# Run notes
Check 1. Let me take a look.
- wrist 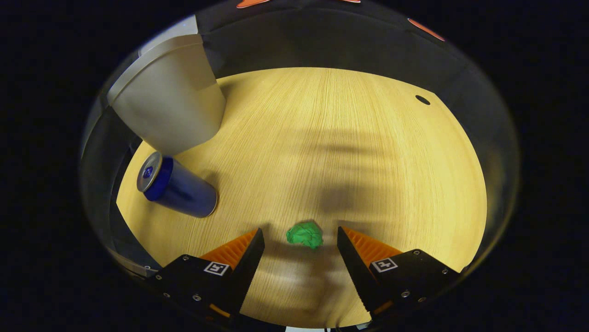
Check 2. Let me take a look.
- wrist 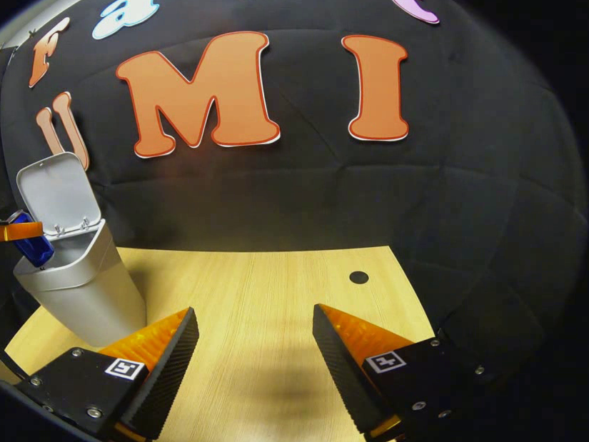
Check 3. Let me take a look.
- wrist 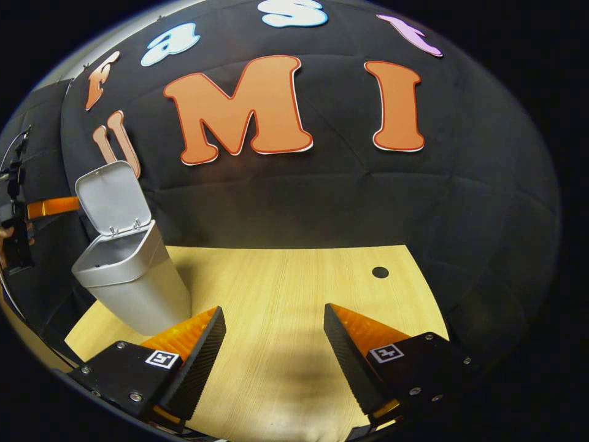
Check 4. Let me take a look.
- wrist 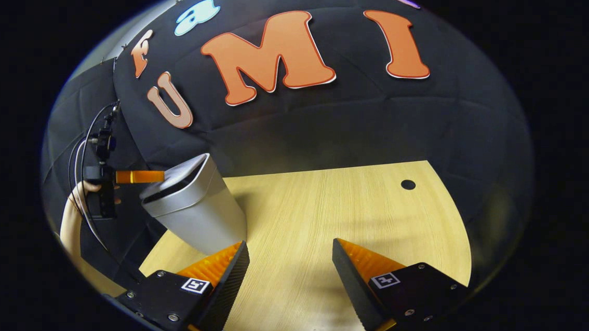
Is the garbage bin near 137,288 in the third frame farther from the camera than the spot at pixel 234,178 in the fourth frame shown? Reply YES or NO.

NO

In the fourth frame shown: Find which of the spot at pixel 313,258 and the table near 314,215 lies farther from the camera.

the table near 314,215

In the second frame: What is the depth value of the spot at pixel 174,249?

0.72 m

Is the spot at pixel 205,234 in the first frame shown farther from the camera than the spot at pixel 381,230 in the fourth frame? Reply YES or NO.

NO

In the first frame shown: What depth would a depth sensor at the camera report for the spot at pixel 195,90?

0.19 m

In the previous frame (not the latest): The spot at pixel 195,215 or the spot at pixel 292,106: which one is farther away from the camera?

the spot at pixel 195,215

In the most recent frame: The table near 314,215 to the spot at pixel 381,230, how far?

0.22 m

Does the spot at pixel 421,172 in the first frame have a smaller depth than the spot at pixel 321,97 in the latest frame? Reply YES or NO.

YES

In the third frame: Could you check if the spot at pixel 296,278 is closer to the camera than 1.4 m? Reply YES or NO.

YES

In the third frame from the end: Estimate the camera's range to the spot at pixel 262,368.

0.39 m

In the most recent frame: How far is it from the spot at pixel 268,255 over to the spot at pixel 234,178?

0.57 m

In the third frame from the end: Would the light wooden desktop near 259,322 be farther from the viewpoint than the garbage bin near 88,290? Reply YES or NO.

YES

